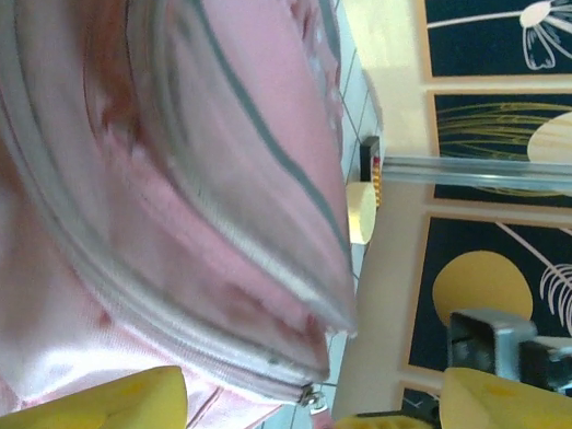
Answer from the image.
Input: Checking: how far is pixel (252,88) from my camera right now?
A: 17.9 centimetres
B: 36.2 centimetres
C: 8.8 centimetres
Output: A: 17.9 centimetres
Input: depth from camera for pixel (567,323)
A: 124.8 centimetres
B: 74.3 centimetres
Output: B: 74.3 centimetres
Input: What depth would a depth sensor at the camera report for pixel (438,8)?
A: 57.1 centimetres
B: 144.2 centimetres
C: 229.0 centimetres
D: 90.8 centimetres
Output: A: 57.1 centimetres
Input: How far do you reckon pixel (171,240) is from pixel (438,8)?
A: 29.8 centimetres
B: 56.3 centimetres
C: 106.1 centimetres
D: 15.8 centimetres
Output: B: 56.3 centimetres
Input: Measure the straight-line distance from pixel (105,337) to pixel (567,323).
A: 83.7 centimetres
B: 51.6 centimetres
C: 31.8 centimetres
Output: A: 83.7 centimetres
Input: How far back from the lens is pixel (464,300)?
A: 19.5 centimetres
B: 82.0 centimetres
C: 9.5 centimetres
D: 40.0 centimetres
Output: B: 82.0 centimetres
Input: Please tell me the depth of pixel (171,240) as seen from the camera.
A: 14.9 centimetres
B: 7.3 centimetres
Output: A: 14.9 centimetres
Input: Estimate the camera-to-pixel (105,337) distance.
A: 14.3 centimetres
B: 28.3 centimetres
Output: A: 14.3 centimetres
